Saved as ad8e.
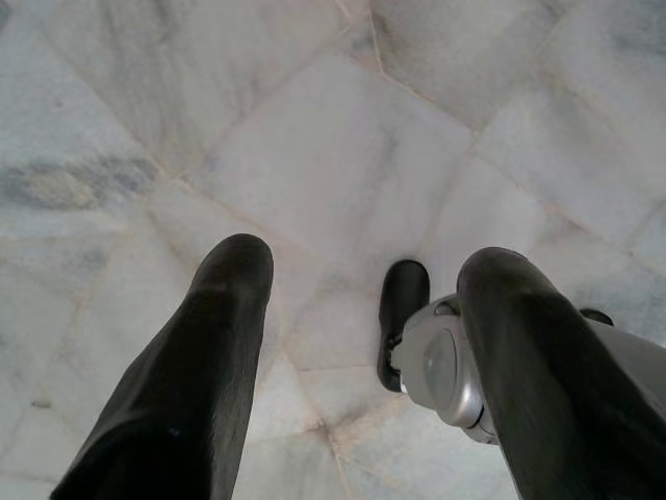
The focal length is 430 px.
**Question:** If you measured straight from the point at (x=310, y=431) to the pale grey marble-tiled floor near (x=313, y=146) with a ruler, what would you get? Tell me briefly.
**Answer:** The distance is about 43.8cm.

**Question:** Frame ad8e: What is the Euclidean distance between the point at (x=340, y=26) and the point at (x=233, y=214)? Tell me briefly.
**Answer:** Just about 32.4cm.

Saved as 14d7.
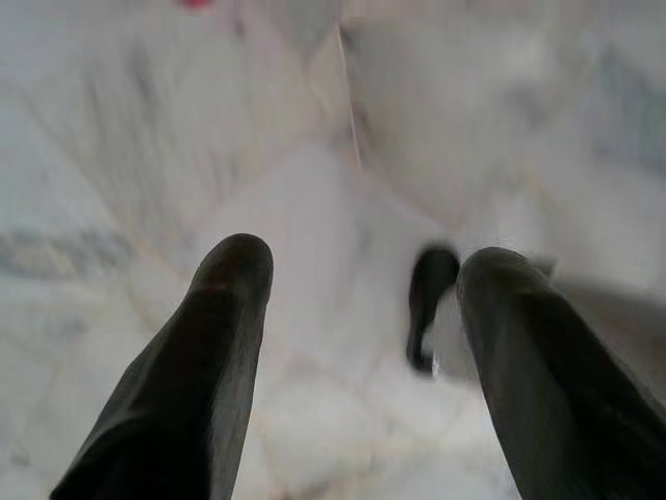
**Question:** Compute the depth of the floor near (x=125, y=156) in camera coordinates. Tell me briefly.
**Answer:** It's roughly 66.0cm from the lens.

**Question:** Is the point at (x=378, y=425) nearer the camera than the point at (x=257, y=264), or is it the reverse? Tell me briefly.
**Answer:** Going with the point at (x=257, y=264).

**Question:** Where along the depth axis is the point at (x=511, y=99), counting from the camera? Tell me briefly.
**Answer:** It's roughly 61.6cm from the lens.

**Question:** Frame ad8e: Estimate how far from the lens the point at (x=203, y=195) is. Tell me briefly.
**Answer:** Approximately 64.7cm.

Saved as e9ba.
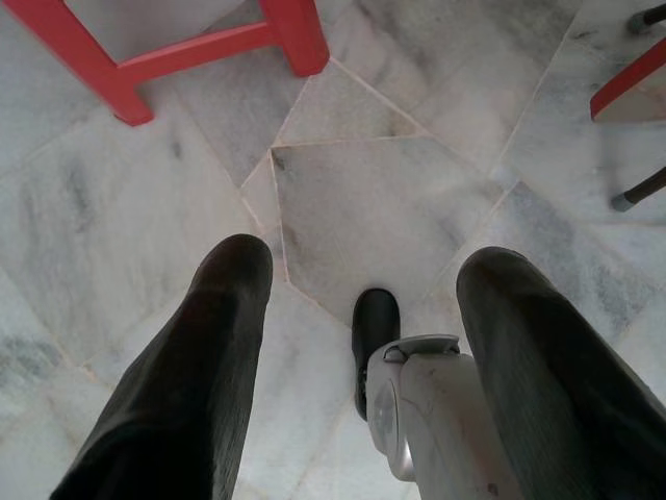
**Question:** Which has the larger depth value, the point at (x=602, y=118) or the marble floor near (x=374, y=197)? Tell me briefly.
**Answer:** I think the marble floor near (x=374, y=197).

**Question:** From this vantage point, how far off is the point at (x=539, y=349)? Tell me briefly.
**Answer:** About 6.8cm.

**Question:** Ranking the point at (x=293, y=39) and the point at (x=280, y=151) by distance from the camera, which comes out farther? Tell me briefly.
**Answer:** The point at (x=280, y=151) is farther.

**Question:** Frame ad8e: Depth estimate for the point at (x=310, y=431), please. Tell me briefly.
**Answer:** Roughly 65.2cm from the viewpoint.

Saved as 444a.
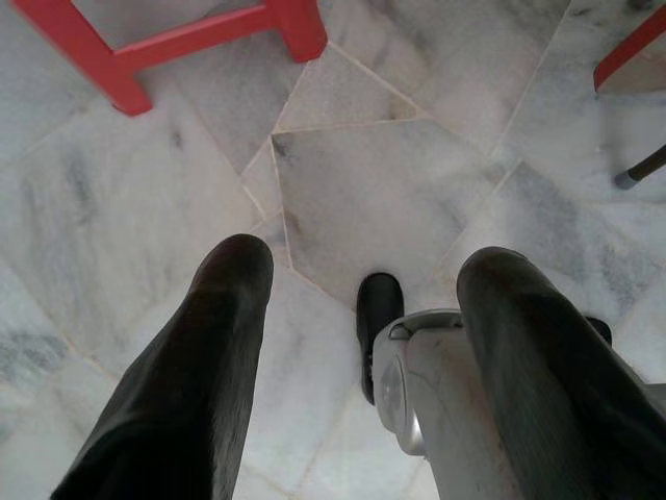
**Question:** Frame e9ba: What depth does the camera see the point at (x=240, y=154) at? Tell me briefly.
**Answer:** Close to 65.6cm.

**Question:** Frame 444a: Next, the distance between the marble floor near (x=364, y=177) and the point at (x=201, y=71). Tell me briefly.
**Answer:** 30.3cm

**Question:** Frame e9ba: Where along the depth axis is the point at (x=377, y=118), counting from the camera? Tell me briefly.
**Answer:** Somewhere near 65.4cm.

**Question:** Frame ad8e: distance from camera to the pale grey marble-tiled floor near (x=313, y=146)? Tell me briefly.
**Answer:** Somewhere near 63.6cm.

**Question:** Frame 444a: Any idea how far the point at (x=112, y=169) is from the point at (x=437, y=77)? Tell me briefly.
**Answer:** About 52.5cm, straight-line.

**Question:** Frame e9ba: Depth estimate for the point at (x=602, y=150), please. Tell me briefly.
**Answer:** Depth: 64.4cm.

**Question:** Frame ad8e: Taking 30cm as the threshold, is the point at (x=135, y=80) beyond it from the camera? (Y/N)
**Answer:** Y

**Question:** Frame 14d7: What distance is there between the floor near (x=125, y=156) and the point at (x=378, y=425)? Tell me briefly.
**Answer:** Roughly 57.7cm in a straight line.

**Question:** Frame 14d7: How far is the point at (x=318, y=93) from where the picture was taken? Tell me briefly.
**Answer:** 63.1cm or so.

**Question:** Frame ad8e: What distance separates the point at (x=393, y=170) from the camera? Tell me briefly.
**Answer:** About 63.1cm from the camera.

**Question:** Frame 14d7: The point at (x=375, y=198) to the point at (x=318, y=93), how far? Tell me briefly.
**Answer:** About 17.9cm, straight-line.

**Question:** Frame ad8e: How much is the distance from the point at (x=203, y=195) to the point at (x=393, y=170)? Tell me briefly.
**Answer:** About 29.2cm, straight-line.

